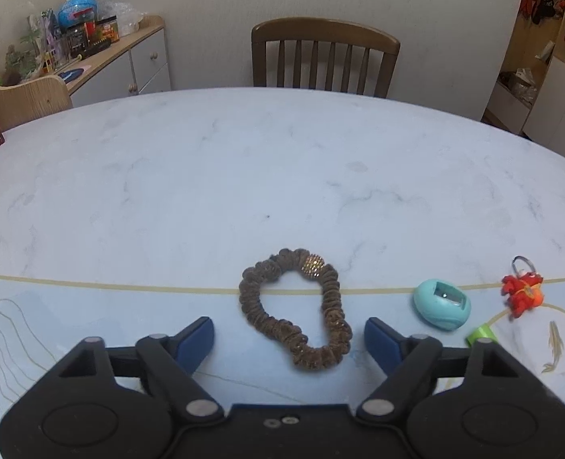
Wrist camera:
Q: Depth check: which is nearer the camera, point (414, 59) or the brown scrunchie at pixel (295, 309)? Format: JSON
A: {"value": "brown scrunchie at pixel (295, 309)"}
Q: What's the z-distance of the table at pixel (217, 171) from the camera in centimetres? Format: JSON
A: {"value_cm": 26.0}
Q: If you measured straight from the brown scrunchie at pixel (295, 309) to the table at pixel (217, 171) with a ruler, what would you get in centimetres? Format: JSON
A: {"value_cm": 14.6}
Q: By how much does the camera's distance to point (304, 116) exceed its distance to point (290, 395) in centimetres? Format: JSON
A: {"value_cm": 19.1}
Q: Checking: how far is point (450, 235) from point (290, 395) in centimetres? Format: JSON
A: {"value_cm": 18.0}
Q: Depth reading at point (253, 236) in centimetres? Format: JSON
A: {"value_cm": 21.2}
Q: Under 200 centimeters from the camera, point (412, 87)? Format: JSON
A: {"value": true}
